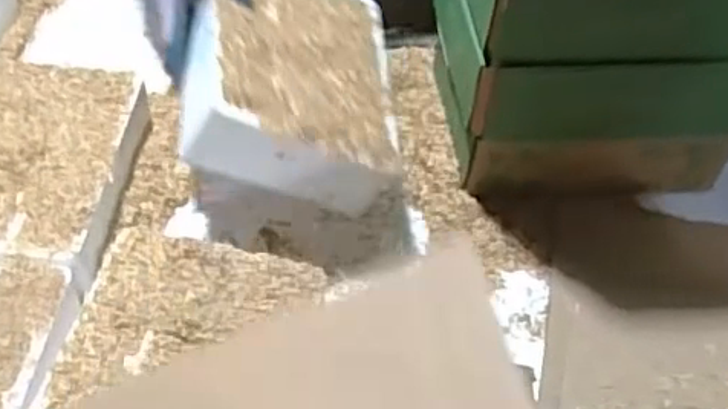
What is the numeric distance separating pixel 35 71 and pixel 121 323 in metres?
0.32

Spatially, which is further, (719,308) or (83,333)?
(719,308)

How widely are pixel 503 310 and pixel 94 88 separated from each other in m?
0.44

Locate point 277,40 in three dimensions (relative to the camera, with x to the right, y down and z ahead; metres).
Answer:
(-0.078, -0.147, 0.774)

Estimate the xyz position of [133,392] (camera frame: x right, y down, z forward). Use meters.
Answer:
(-0.112, 0.091, 0.422)

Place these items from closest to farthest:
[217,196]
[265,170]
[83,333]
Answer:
[83,333], [265,170], [217,196]

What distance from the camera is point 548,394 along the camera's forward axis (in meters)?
0.75

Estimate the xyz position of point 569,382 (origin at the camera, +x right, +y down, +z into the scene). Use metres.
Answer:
(0.169, 0.147, 0.754)

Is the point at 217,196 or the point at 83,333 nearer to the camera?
the point at 83,333

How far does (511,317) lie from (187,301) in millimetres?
288

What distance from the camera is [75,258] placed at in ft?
2.35

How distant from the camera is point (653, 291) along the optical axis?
32.41 inches

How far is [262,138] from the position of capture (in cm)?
71.3

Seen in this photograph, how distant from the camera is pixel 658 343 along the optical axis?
2.557 ft

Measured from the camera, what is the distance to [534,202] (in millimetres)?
866

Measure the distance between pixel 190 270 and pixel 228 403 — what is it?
329mm

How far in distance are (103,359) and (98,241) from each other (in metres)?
0.14

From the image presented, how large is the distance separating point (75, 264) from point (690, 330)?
529 mm

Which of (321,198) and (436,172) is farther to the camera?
(436,172)

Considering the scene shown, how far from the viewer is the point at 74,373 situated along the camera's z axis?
2.117ft

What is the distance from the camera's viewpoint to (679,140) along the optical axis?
819 millimetres

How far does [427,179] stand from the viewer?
866mm

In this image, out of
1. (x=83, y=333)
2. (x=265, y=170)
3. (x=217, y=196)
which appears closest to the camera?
(x=83, y=333)
